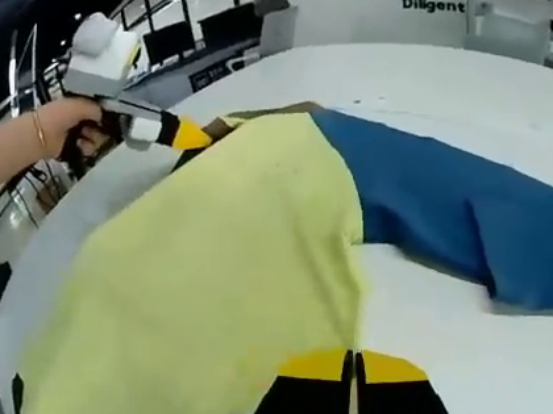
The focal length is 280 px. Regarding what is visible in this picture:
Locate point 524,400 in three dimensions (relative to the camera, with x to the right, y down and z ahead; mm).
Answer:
(100, 85, 60)

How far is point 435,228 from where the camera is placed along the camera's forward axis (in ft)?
0.48

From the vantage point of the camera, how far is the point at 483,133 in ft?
0.72

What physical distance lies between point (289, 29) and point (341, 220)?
200.6cm

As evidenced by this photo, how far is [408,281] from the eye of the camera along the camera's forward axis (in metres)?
0.13

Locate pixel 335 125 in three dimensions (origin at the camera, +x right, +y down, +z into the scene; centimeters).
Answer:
(5.5, -8.1, 26.3)

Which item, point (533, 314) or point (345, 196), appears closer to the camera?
point (533, 314)

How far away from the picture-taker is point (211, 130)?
0.982 ft

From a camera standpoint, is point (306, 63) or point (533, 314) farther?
point (306, 63)

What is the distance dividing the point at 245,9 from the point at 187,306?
3489mm

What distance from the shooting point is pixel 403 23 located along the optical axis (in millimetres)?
1806

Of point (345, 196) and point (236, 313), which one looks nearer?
point (236, 313)

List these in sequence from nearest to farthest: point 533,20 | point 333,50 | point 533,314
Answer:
point 533,314 → point 333,50 → point 533,20

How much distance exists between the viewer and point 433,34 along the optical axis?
5.659 feet

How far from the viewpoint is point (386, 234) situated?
6.18 inches

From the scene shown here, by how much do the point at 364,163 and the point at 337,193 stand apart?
46 millimetres

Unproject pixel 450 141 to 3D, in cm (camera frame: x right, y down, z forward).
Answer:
(16.1, -6.6, 22.0)

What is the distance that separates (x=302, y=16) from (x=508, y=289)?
2.69 m

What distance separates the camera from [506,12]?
1064 mm

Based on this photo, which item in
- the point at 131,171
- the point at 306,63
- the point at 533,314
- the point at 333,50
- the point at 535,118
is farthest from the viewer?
the point at 333,50

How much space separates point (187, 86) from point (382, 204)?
2056 millimetres

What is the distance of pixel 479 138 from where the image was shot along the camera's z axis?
21.3 cm

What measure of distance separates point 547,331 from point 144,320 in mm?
221
